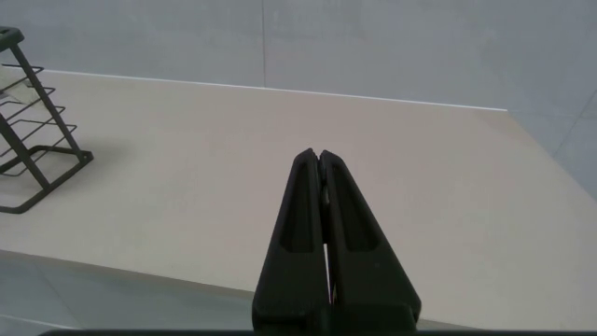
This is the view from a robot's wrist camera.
Which is closer to where the photo was taken from, pixel (118,219) or pixel (240,91)? Answer in JSON.

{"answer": "pixel (118,219)"}

Along the viewing direction, how far away is pixel (328,94)? [mm] Answer in JSON.

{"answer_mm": 680}

In this photo, does pixel (433,13) lie less than 400 mm from the point the shot was taken from? Answer in JSON.

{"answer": false}

If I'm looking through this camera, how far away is pixel (48,58)? [mm] Answer in JSON.

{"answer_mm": 869}

Check whether pixel (357,21) lies at a greater depth than pixel (544,128). Answer in JSON.

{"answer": false}

